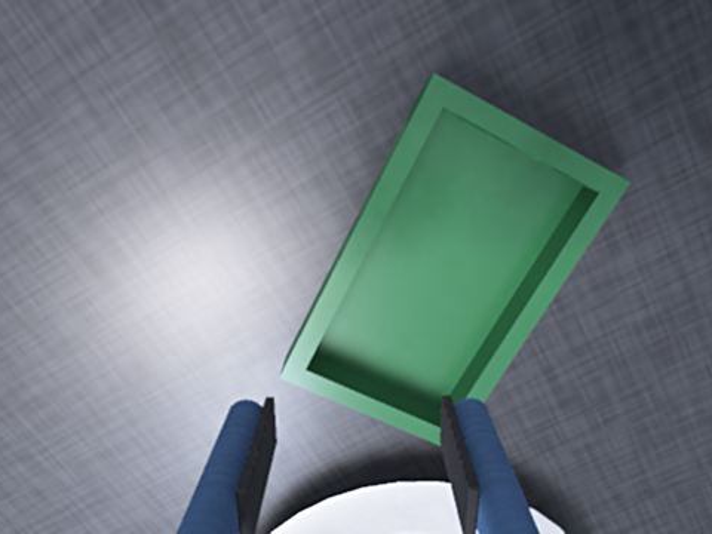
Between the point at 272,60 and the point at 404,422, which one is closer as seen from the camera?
the point at 272,60

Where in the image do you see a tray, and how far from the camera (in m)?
[448, 261], 0.192 m

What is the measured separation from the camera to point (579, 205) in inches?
7.01

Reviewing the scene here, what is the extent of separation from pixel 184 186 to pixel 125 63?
46mm

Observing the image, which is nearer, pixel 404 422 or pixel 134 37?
pixel 134 37

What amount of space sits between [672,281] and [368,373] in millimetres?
131

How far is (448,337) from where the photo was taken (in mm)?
202

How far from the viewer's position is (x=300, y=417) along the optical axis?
0.219 metres

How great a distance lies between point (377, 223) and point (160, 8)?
0.103m

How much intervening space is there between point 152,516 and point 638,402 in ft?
0.761

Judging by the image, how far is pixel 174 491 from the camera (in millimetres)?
232

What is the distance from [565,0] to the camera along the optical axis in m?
0.165

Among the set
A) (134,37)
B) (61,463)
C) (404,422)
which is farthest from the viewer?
(61,463)

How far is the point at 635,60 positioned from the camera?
171 millimetres

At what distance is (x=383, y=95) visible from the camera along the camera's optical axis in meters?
0.176

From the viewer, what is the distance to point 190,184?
0.187m

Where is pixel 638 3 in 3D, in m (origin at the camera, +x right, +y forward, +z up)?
(0.097, 0.165, 0.090)

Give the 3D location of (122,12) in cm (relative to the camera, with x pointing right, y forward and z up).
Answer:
(-7.9, 16.9, 8.6)
